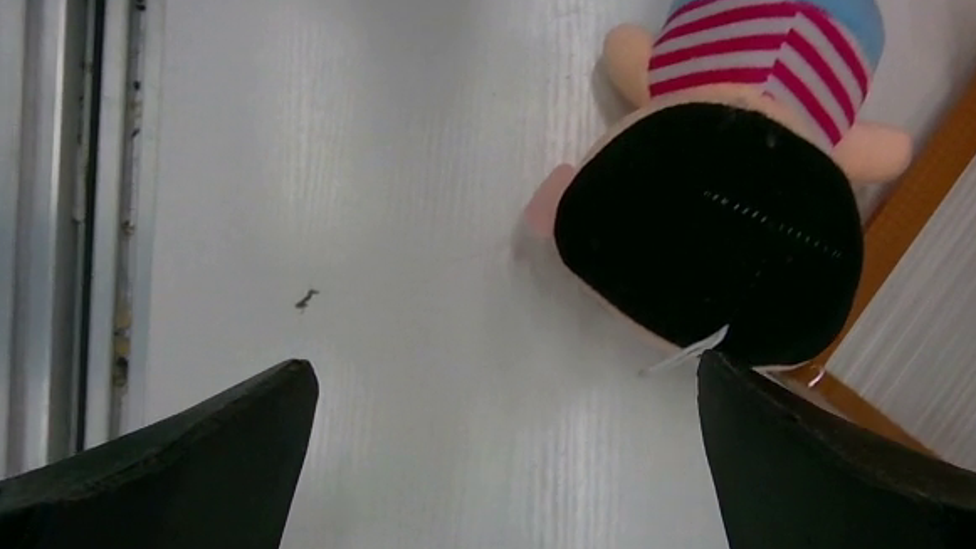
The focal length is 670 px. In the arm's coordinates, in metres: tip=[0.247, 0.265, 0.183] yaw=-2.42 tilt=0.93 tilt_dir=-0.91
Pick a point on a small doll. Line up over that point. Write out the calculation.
Small doll: pixel (709, 217)
Spot straight below the gripper: (492, 344)
Error right in the image ≈ 0.068 m
Error up in the image ≈ 0.043 m
Image right, in the arm's axes = (cos(yaw), sin(yaw)) = (cos(-2.42), sin(-2.42)) = (-0.751, -0.661)
Image up, in the arm's axes = (-sin(yaw), cos(yaw)) = (0.661, -0.751)
Move = error right * image right + error up * image up = 0.068 * (-0.751, -0.661) + 0.043 * (0.661, -0.751) = (-0.023, -0.077) m
New position = tip + move = (0.247, 0.265) + (-0.023, -0.077) = (0.224, 0.188) m
Length of the move = sqrt((-0.023)^2 + (-0.077)^2) = 0.080 m
Lined up already (within 0.02 m)? 0.080 >= 0.02, so no
